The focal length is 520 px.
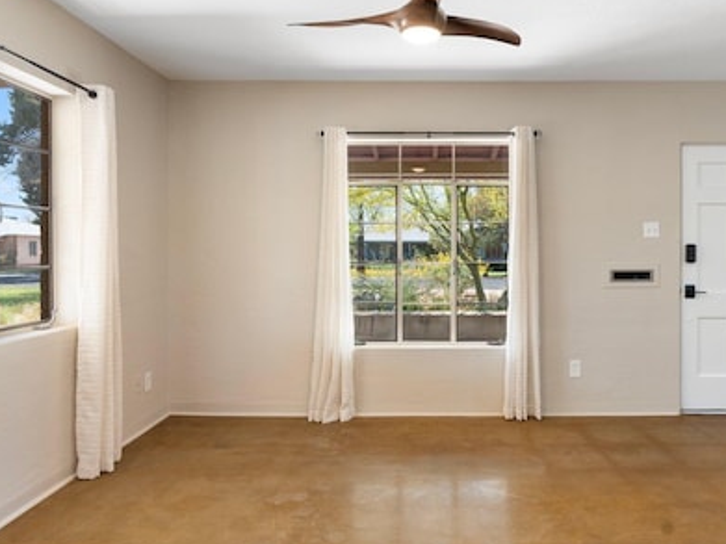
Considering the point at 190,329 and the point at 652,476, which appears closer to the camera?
the point at 652,476

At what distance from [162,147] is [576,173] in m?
3.27

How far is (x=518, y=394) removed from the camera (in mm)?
3928

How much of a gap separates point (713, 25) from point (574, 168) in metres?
1.36

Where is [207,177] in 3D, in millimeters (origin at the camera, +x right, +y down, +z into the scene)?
(-1211, -762, 4308)

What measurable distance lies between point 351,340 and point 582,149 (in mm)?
2354

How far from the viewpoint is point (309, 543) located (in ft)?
7.96

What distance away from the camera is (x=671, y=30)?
2918mm

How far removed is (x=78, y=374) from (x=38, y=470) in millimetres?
512

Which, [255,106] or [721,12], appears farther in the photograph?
[255,106]

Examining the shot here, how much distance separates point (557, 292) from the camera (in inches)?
157

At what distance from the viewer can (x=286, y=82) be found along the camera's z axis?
418cm

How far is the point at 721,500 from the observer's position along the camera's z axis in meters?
2.58

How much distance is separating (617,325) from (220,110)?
141 inches

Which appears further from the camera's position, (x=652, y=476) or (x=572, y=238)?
(x=572, y=238)

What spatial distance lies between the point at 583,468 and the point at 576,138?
2.44 meters

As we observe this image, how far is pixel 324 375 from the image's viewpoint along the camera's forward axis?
407cm

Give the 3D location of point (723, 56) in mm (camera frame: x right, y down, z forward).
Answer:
(2466, -1474, 3254)

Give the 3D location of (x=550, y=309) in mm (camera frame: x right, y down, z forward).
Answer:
(1499, 291, 4003)

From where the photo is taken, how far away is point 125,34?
11.2 feet

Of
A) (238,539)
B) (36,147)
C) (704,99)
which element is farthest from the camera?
(704,99)

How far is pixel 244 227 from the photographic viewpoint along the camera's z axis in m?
4.29

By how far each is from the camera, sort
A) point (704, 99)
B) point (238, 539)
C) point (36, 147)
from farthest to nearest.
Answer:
1. point (704, 99)
2. point (36, 147)
3. point (238, 539)
